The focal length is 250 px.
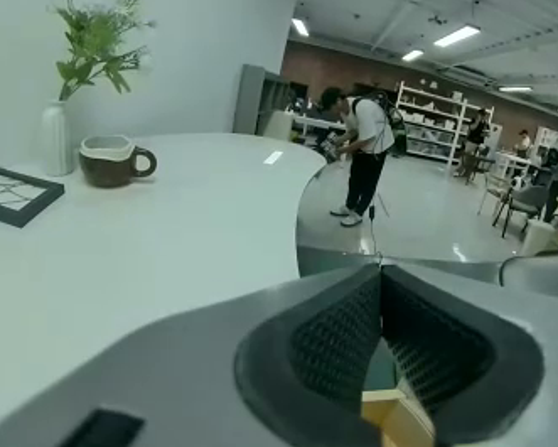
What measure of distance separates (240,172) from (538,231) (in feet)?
9.939

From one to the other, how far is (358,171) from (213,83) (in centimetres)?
159.8

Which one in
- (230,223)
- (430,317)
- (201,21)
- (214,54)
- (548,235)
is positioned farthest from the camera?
(548,235)

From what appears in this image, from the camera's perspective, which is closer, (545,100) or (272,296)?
(272,296)

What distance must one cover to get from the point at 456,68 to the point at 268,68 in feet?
12.656

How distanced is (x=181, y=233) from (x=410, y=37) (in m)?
4.910

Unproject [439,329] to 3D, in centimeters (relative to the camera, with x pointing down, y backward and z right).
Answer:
(3.6, -6.9, 4.5)

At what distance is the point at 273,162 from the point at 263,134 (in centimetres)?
120.1

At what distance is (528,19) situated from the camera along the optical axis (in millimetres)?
1374

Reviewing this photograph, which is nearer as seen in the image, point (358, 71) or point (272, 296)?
point (272, 296)

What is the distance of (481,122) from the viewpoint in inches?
122.94

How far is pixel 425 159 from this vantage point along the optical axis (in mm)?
4256

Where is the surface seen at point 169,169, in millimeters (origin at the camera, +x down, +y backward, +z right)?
(-103, -559, -237)

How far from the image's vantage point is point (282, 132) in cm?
187.6

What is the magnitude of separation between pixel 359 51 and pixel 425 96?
1.545m

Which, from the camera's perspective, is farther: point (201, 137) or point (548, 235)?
point (548, 235)

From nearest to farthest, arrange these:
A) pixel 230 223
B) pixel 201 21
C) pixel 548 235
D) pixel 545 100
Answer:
pixel 230 223
pixel 201 21
pixel 548 235
pixel 545 100

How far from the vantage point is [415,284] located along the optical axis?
85 millimetres

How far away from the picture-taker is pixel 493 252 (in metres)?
1.990

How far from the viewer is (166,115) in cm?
85.0

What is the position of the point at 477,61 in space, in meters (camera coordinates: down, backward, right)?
(-2.858, -3.012, 3.517)

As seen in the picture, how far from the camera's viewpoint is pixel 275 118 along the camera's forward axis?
1.822 meters

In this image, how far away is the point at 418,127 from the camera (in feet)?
12.982
